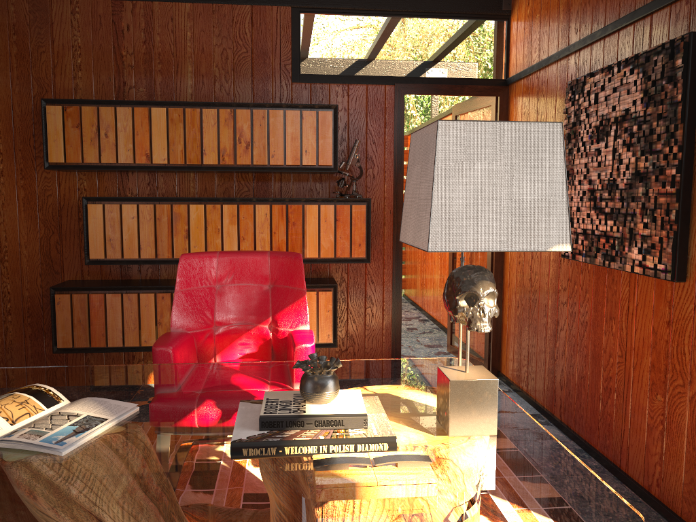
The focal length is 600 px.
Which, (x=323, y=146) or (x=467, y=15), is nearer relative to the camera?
(x=323, y=146)

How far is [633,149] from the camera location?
7.93 ft

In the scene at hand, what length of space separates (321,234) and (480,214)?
7.64 ft

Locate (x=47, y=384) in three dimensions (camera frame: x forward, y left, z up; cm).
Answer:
(184, 91, -38)

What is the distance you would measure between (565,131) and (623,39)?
2.02ft

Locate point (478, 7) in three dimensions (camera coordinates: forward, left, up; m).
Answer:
(3.82, -0.83, 1.61)

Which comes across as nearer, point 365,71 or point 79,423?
point 79,423

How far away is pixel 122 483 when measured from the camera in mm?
1203

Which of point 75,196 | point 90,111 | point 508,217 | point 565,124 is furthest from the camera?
point 75,196

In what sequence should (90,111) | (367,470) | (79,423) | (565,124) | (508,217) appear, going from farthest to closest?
(90,111), (565,124), (79,423), (508,217), (367,470)

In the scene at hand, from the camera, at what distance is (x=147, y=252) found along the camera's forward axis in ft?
11.4

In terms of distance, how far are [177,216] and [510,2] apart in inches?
97.3

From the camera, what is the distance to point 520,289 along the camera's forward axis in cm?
372

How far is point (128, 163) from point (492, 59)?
2351mm

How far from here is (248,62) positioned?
3.72m

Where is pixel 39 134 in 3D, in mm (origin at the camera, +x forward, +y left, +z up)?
(3635, 1863, 765)

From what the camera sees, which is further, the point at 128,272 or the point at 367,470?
the point at 128,272

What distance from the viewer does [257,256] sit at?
279cm

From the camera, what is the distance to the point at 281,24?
372 centimetres

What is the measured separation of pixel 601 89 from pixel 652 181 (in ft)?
1.90

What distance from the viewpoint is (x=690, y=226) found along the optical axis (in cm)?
215

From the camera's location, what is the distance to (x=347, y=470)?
3.92ft

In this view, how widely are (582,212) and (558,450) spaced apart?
1.69 m
